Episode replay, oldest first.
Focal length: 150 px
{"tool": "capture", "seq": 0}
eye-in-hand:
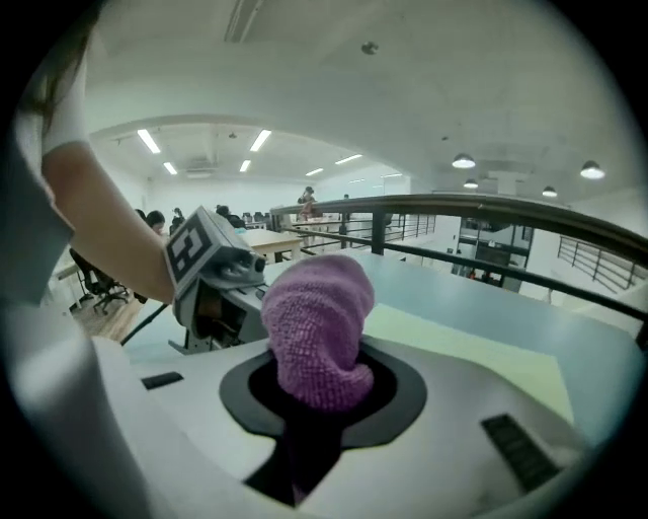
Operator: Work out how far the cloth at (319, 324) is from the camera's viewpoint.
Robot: 6.5 cm
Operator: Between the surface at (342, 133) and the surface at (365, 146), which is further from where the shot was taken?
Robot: the surface at (365, 146)
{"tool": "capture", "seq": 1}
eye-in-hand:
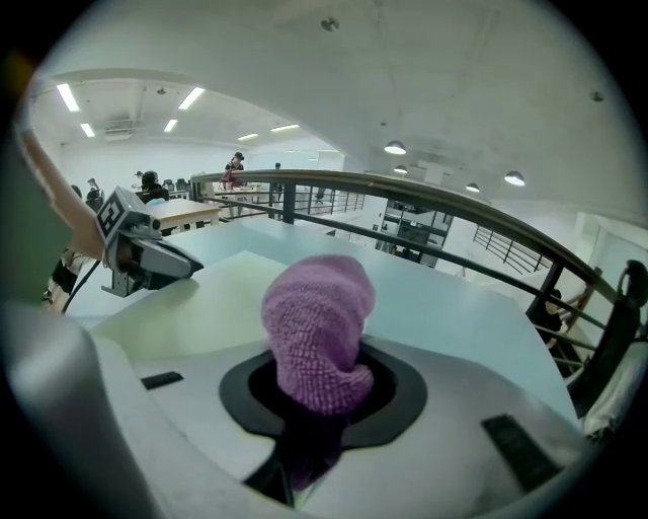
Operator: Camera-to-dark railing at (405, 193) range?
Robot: 51.9 cm
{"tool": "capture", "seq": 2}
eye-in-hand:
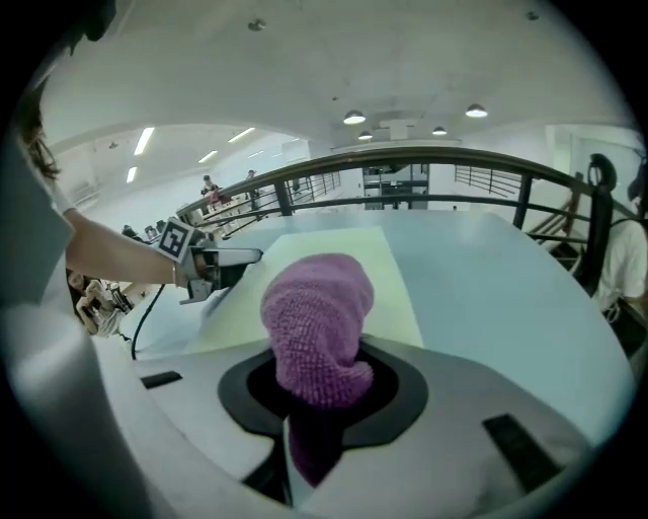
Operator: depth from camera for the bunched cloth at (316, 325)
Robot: 6.4 cm
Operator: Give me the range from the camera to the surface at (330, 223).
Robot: 59.6 cm
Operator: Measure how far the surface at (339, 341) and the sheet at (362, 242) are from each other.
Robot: 23.4 cm
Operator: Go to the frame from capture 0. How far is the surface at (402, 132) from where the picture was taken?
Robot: 270.3 cm
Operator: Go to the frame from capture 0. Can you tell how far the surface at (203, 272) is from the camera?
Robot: 12.0 cm
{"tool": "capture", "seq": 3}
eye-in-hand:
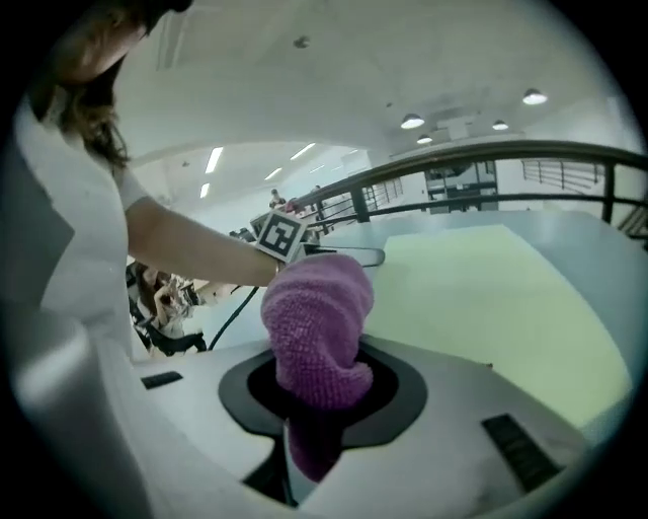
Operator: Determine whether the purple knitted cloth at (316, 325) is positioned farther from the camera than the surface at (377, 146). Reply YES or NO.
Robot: NO
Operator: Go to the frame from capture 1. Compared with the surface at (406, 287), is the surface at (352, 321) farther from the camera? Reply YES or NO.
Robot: NO
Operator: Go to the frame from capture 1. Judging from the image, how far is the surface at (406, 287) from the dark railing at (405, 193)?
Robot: 37.3 cm
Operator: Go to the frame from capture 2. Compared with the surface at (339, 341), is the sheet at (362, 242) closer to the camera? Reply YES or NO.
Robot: NO
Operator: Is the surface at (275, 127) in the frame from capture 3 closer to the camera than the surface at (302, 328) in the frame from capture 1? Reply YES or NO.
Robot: NO
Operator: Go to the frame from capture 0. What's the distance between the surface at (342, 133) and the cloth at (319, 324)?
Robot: 309.9 cm
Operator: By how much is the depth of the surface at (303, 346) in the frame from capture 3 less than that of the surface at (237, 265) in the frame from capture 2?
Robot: 20.0 cm
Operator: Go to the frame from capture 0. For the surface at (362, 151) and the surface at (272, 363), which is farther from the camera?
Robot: the surface at (362, 151)
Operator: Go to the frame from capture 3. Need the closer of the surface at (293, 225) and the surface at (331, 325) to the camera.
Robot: the surface at (331, 325)
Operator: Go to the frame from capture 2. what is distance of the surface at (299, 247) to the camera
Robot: 30.5 cm
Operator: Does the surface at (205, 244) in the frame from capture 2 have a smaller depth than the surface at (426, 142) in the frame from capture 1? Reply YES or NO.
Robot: YES
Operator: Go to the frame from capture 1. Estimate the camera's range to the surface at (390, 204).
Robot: 656.2 cm
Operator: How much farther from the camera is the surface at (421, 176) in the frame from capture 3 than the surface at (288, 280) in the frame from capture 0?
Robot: 532.1 cm
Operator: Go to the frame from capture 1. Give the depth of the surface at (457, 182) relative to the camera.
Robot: 421.4 cm
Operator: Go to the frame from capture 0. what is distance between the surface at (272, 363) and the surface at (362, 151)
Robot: 344.6 cm
